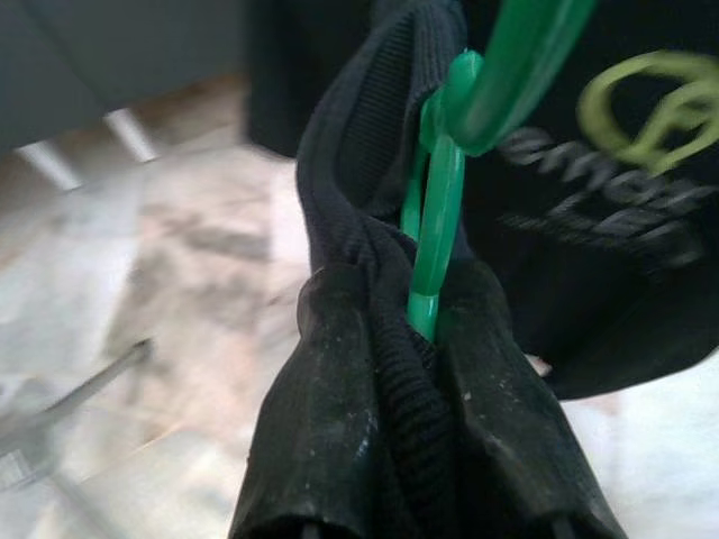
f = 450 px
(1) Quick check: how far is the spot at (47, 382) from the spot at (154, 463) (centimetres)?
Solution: A straight line from the spot at (47, 382) to the spot at (154, 463) would be 28.0cm long.
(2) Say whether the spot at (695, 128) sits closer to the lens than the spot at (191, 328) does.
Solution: Yes
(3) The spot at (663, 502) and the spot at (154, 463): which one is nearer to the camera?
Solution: In this photo, of the spot at (663, 502) and the spot at (154, 463), the one closer to the camera is the spot at (663, 502).
